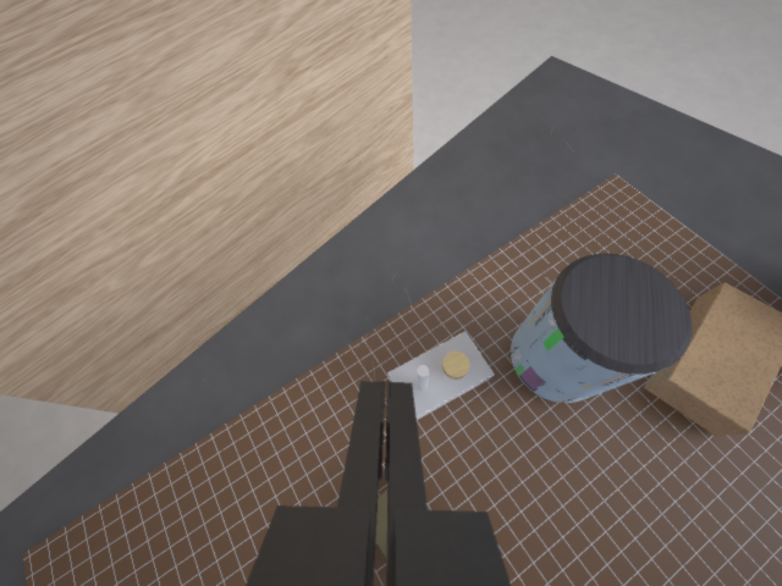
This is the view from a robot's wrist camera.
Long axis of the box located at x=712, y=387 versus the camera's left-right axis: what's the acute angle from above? 48°
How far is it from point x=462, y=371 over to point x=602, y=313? 11 centimeters
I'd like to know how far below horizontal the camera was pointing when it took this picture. 64°
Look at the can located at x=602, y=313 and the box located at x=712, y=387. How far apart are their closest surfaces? 3 centimeters
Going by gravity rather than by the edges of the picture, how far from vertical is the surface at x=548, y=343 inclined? 0°
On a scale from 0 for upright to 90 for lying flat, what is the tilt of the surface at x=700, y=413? 0°
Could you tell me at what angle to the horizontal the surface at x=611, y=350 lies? 1°
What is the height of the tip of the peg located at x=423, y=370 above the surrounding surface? 5 centimeters
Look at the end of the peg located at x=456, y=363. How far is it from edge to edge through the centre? 2 centimeters
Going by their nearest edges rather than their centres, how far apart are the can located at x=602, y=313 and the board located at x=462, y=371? 2 centimeters
